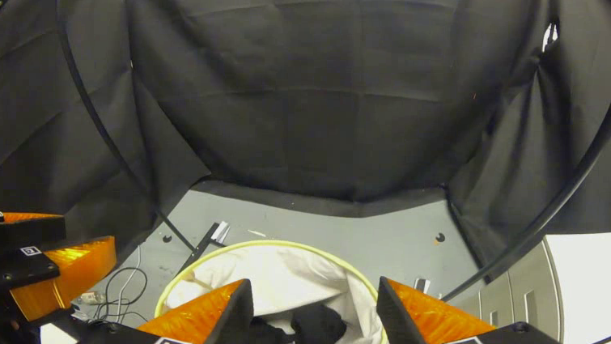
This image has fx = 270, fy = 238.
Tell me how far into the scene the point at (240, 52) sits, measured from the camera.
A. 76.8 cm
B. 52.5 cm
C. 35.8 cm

A.

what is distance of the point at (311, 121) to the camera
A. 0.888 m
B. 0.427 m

A.

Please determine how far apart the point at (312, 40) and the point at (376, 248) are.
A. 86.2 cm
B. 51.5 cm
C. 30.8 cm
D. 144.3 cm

A.

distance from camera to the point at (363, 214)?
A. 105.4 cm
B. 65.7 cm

A.

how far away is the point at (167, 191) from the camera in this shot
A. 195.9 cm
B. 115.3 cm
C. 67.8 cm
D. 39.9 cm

B.

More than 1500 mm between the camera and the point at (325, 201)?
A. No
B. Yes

A.

